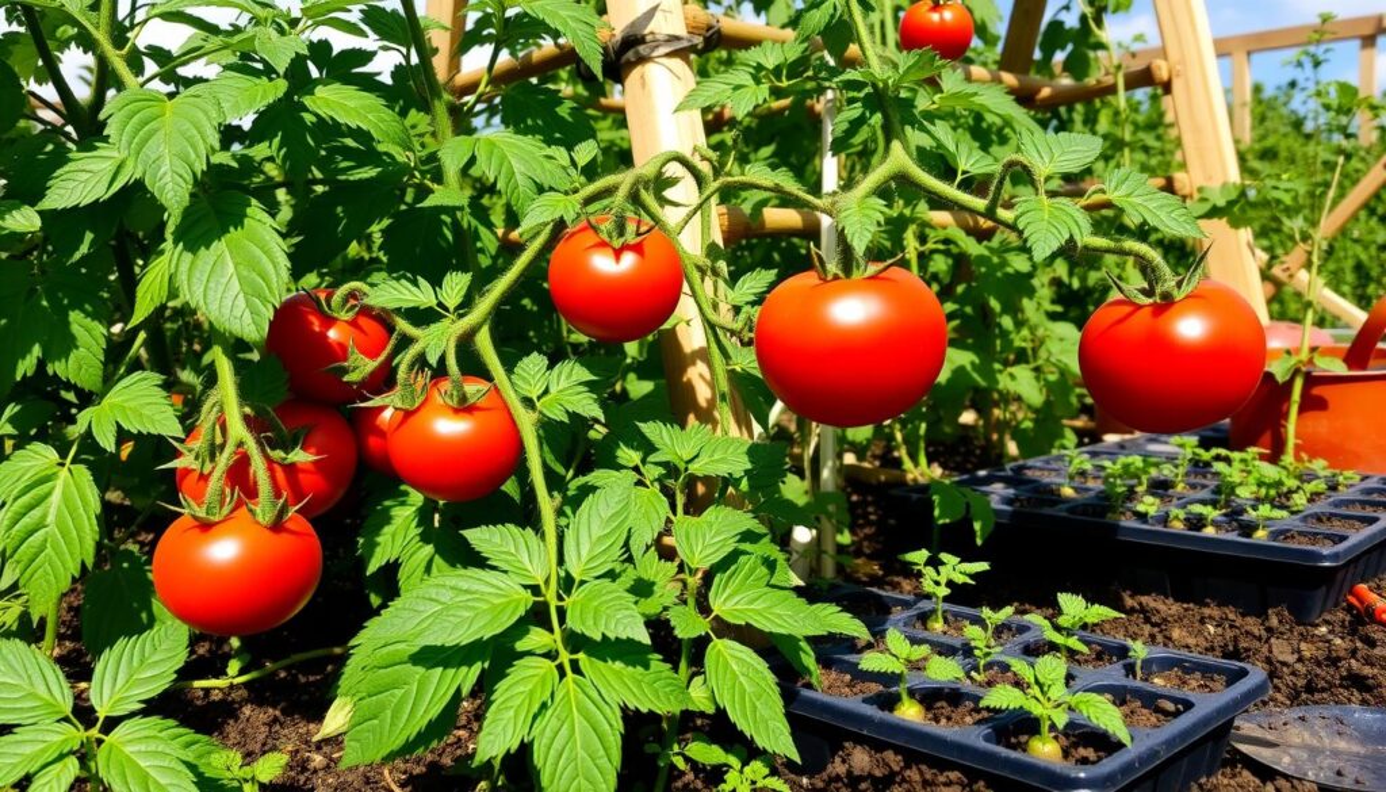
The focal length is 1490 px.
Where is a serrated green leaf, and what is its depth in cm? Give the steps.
Position in the image: (230, 263)
Opposite edges: (209, 195), (257, 343)
Size in the image = sqrt((257 - 209)^2 + (343 - 195)^2) = 156 px
Physical size: about 7.2 cm
Distance from the camera = focal length * physical size / size in the image = 1490 * 7.2 / 156 = 68.8 cm
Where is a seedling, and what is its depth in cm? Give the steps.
Position in the image: (1053, 704)
Opposite edges: (996, 685), (1130, 737)
Size in the image = sqrt((1130 - 996)^2 + (737 - 685)^2) = 144 px
Physical size: about 7.0 cm
Distance from the camera = focal length * physical size / size in the image = 1490 * 7.0 / 144 = 72.4 cm
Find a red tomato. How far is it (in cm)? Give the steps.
Position in the image: (852, 345)
Opposite edges: (755, 351), (946, 340)
Size in the image = sqrt((946 - 755)^2 + (351 - 340)^2) = 191 px
Physical size: about 8.1 cm
Distance from the camera = focal length * physical size / size in the image = 1490 * 8.1 / 191 = 63.2 cm
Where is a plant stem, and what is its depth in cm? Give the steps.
Position in the image: (533, 475)
Opposite edges: (489, 326), (570, 673)
Size in the image = sqrt((570 - 489)^2 + (673 - 326)^2) = 356 px
Physical size: about 16.4 cm
Distance from the camera = focal length * physical size / size in the image = 1490 * 16.4 / 356 = 68.6 cm
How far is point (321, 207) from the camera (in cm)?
85.4
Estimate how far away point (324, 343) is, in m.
0.752
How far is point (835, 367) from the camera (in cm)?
62.4
